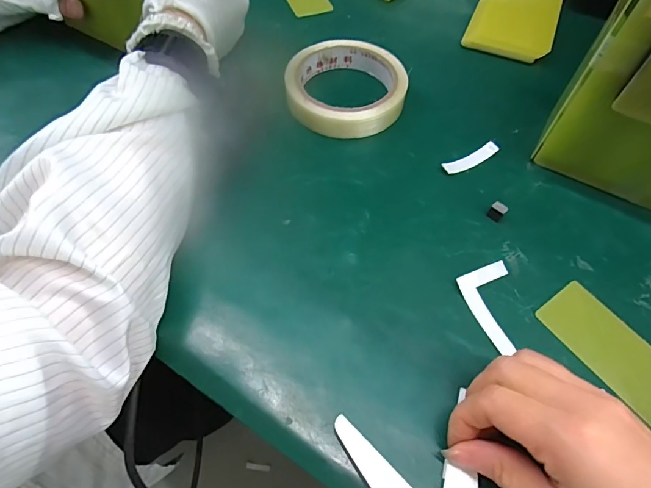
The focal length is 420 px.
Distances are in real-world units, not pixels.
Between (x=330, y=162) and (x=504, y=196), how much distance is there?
130mm

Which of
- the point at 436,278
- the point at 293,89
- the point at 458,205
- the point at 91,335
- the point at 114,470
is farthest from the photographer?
the point at 114,470

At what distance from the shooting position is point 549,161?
1.015ft

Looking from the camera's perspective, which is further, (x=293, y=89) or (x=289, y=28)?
(x=289, y=28)

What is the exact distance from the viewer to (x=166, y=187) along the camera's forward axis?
0.24 meters

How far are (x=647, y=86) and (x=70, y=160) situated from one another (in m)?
0.31

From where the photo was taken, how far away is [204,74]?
0.30 metres

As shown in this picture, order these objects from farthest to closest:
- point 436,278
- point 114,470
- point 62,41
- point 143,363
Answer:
point 114,470 > point 62,41 > point 436,278 > point 143,363

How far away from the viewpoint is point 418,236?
28.6 cm

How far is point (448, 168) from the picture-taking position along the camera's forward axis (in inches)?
12.19

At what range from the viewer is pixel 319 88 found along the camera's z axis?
0.37 metres

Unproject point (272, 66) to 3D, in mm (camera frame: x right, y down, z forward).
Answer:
(-46, -155, 365)

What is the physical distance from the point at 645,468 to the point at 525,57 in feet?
1.14

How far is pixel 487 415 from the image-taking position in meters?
0.19

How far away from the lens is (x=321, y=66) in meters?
0.37

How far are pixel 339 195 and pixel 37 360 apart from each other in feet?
0.66

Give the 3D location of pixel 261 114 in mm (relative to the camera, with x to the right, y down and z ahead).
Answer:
(-50, -101, 326)

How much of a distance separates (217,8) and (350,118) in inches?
5.06

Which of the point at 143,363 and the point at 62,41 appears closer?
the point at 143,363

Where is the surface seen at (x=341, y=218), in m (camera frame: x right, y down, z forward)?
(0.011, -0.018, 0.292)

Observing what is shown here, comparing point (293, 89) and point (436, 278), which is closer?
point (436, 278)

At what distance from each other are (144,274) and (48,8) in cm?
30.1

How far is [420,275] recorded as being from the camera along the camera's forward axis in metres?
0.27
